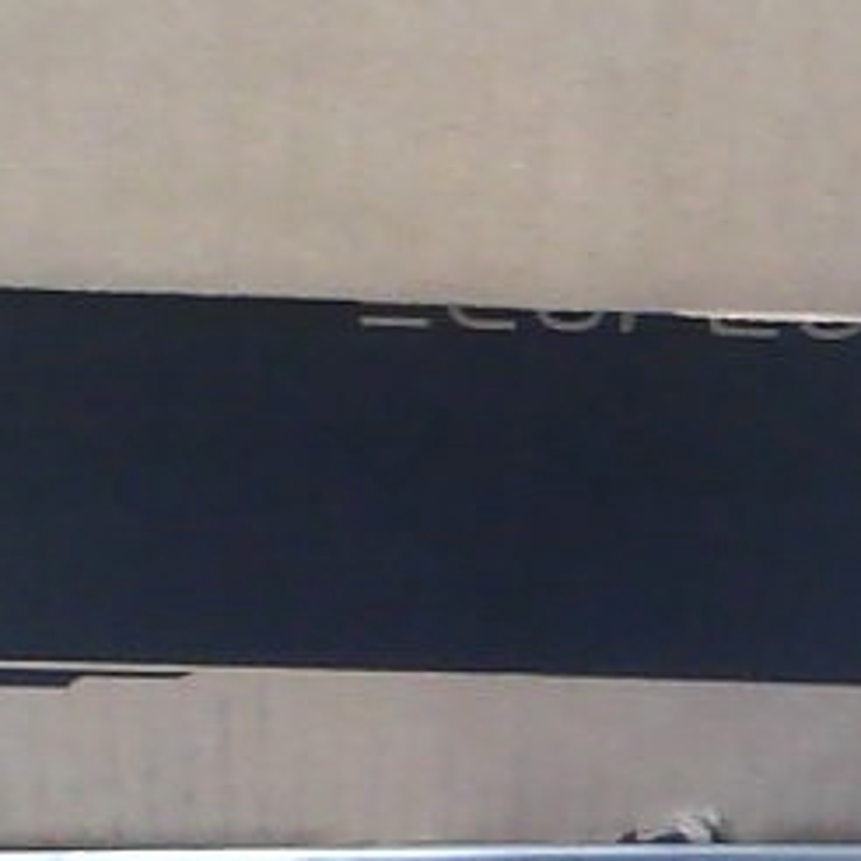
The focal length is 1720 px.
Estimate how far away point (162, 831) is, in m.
0.293
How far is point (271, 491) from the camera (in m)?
0.257
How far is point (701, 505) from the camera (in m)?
0.257
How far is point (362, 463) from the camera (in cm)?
25.5
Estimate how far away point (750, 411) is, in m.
0.249
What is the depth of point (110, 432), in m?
0.251
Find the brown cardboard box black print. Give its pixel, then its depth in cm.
(1, 295), 24.0 cm
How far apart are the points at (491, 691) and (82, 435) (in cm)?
7.9
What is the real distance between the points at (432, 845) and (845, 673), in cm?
7.5
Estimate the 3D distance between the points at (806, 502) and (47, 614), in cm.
11.8
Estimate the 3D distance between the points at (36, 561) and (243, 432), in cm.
4.0
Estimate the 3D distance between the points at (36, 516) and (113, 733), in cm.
4.5
